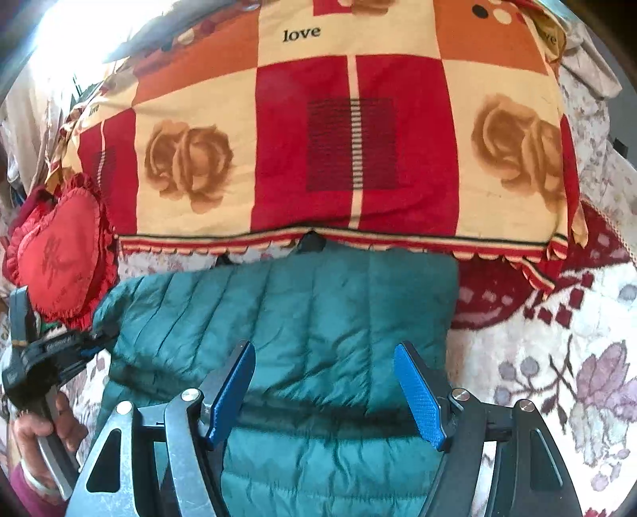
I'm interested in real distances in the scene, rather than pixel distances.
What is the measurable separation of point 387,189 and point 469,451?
0.295 metres

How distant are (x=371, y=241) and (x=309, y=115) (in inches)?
7.65

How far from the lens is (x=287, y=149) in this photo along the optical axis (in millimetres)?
296

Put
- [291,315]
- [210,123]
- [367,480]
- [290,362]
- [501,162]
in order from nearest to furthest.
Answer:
[367,480]
[290,362]
[291,315]
[501,162]
[210,123]

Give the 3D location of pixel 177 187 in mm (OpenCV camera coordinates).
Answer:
(-242, -158, 341)

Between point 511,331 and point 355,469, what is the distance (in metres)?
0.219

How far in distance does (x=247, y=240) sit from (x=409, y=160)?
25.1cm

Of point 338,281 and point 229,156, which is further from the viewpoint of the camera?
point 229,156

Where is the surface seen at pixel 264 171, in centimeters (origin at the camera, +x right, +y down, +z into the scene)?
(-7.7, -15.2, 30.9)

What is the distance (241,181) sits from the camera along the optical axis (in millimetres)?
319

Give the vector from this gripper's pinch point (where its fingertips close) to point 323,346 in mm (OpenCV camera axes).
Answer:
(1, 14, 56)

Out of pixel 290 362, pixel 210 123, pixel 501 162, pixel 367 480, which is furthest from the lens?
pixel 210 123

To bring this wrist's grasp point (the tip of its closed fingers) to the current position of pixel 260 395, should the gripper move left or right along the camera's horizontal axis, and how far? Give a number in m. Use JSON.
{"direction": "left", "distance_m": 0.048}

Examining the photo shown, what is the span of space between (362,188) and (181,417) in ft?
0.982

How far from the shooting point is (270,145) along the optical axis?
297 mm

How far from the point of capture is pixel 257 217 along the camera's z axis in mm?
326

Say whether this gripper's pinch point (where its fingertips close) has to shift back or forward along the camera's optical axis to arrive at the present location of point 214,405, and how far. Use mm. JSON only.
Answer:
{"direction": "back", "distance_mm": 61}

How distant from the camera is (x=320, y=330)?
19.5 centimetres

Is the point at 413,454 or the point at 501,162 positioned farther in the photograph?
the point at 501,162

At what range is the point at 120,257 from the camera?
1.365 feet

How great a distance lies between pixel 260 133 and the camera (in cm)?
29.3

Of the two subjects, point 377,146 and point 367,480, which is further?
point 377,146

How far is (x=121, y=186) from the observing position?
0.350m

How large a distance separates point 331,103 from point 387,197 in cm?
15.2

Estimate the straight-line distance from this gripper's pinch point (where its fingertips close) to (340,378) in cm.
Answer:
5.8

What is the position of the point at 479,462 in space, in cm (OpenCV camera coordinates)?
(4.1, 4.7, 4.0)

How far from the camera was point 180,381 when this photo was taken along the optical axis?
0.193 metres
